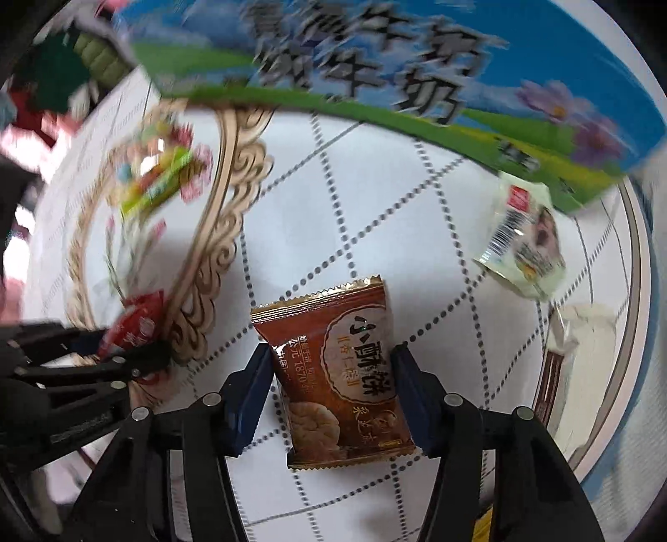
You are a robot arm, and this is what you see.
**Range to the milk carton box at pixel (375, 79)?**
9.5 centimetres

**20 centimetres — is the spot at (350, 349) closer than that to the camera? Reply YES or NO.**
YES

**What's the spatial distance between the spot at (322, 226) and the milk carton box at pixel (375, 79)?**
8.1 centimetres

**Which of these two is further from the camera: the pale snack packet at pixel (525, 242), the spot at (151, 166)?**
the spot at (151, 166)

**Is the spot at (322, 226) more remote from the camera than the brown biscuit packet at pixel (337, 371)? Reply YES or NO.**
YES

